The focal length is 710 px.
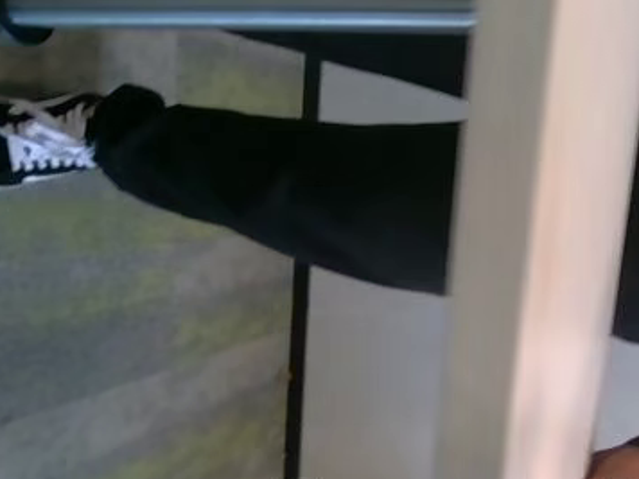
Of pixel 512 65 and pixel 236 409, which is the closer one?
pixel 512 65

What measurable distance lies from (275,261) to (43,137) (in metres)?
0.713

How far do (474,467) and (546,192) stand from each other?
0.192 ft

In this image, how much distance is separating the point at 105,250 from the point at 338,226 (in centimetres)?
50.5

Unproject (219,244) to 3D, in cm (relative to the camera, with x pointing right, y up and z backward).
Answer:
(-18.7, -1.3, -139.5)

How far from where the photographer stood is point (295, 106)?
5.198 ft

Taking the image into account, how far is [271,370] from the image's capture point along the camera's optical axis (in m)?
1.602

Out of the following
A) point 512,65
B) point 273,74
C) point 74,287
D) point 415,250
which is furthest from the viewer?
point 273,74

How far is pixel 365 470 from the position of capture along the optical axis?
1603 mm

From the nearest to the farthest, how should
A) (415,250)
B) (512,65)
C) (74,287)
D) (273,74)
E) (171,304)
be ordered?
(512,65) → (415,250) → (74,287) → (171,304) → (273,74)

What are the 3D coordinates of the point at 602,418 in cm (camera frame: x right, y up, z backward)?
(56.3, -35.7, -133.3)

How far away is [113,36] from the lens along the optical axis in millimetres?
1124

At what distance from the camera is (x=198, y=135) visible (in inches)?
34.59

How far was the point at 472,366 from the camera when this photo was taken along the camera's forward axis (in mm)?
139

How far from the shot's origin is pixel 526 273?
0.441 feet

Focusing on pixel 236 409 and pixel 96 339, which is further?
pixel 236 409

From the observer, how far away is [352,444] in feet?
5.296

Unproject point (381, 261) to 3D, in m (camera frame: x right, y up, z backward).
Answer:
(0.068, -0.024, -0.772)

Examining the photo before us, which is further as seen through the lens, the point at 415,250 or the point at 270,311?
the point at 270,311

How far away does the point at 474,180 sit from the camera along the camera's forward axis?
0.136 metres

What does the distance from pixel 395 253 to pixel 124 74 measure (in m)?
0.602

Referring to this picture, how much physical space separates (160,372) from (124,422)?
0.355 ft

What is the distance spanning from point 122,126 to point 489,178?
865mm
